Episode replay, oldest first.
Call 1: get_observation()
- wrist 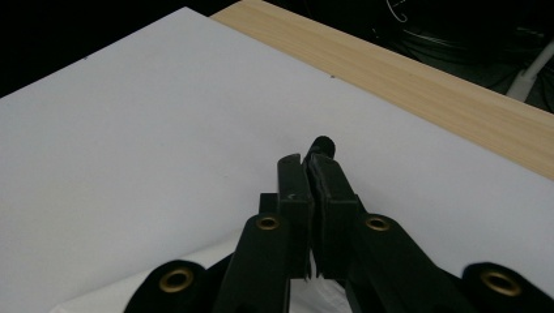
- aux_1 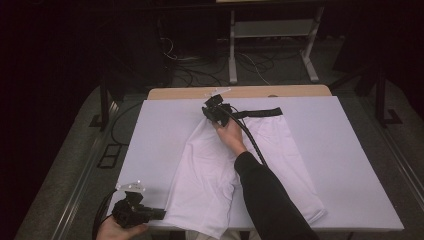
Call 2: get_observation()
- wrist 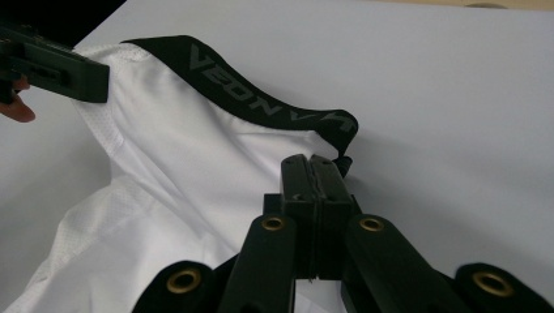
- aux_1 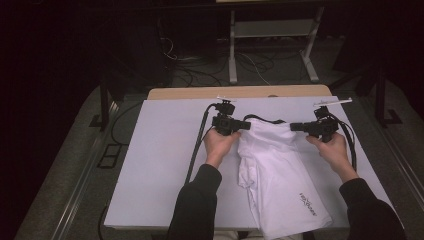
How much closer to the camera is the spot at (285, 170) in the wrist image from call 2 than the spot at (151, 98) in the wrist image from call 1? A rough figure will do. 14 centimeters.
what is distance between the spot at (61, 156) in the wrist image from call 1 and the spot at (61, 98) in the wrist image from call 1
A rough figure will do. About 7 centimeters.
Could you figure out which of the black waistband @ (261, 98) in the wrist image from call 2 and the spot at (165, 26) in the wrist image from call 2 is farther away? The spot at (165, 26) in the wrist image from call 2.
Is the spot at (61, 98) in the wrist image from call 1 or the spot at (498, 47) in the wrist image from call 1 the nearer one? The spot at (61, 98) in the wrist image from call 1.
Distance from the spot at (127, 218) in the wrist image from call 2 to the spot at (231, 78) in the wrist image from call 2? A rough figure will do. About 13 centimeters.
